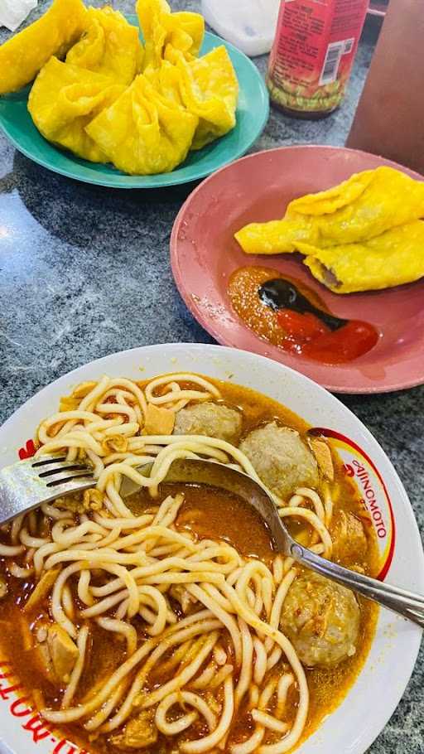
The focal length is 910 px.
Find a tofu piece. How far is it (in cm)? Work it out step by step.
Position in the image: (61, 651)
Edge pixels: (55, 623), (68, 680)
Size in the image = sqrt((68 - 55)^2 + (680 - 623)^2) = 58 px
True size: about 2.1 cm
Distance = focal length * true size / size in the image = 910 * 2.1 / 58 = 32.9 cm
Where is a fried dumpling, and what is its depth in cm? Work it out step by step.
Position in the image: (143, 131)
Edge pixels: (87, 126), (192, 137)
Size in the image = sqrt((192 - 87)^2 + (137 - 126)^2) = 106 px
True size: about 5.9 cm
Distance = focal length * true size / size in the image = 910 * 5.9 / 106 = 50.7 cm
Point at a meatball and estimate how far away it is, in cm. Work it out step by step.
Position in the image: (320, 621)
Edge pixels: (306, 572), (334, 664)
Size in the image = sqrt((334 - 306)^2 + (664 - 572)^2) = 96 px
True size: about 3.6 cm
Distance = focal length * true size / size in the image = 910 * 3.6 / 96 = 34.1 cm
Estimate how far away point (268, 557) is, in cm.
36.7
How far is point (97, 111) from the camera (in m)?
0.515
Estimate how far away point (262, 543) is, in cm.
37.0
